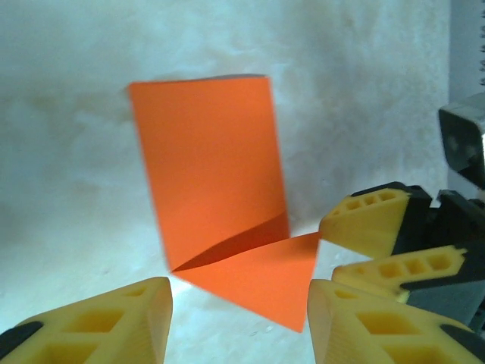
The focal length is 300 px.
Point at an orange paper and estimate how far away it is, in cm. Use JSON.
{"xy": [208, 130], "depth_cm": 16.8}
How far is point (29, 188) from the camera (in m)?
0.11
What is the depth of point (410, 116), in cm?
40.1
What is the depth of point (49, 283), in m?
0.12
